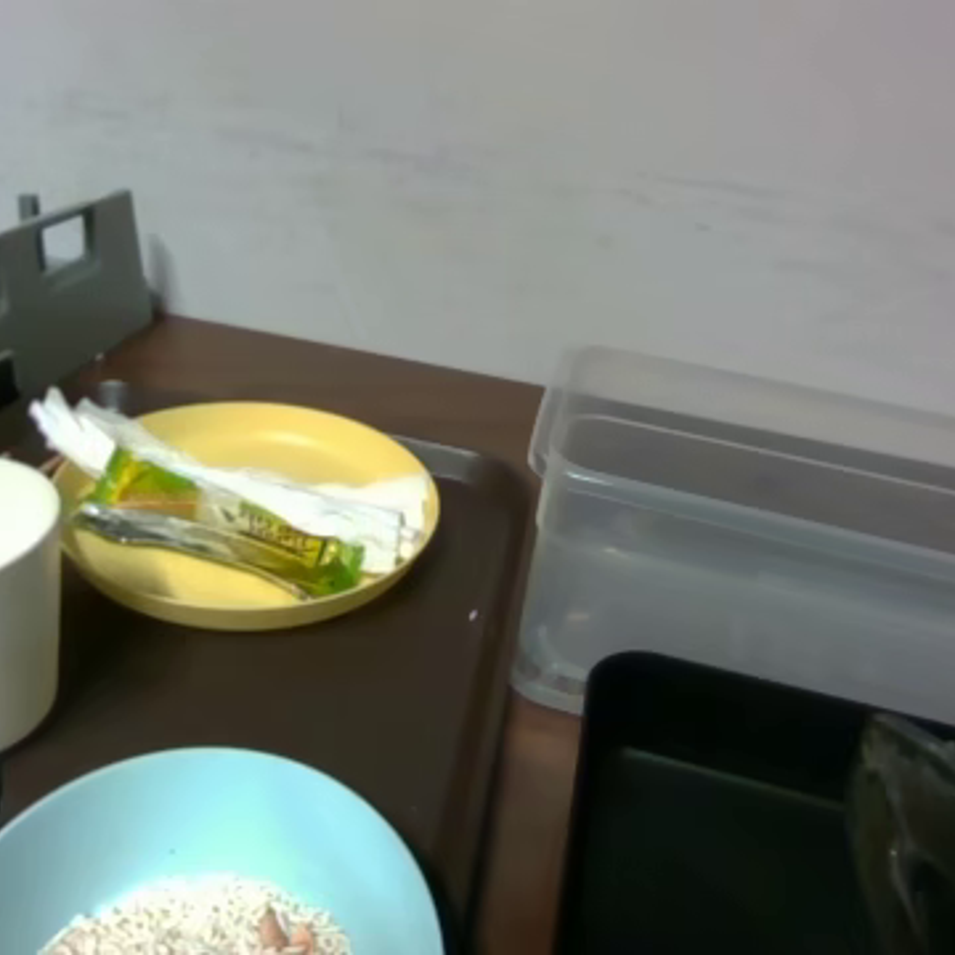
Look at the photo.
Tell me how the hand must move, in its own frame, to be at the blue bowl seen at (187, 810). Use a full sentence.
The displacement from the fingertips to the blue bowl in the end-effector frame is 6.5 cm to the left, 11.9 cm down and 11.2 cm forward.
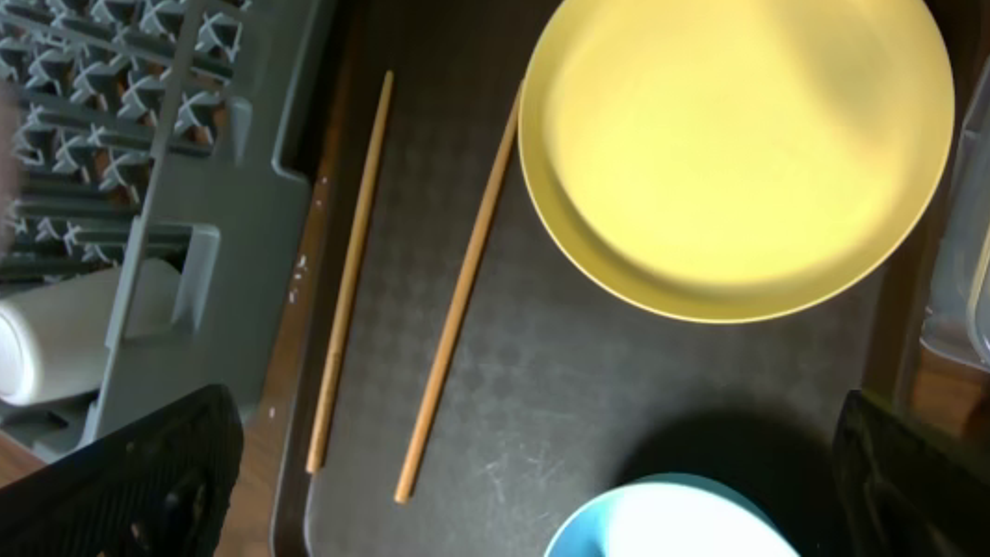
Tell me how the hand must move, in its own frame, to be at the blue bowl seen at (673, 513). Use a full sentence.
The displacement from the fingertips to the blue bowl in the end-effector frame is 6.4 cm to the right, 16.3 cm down and 12.1 cm forward.
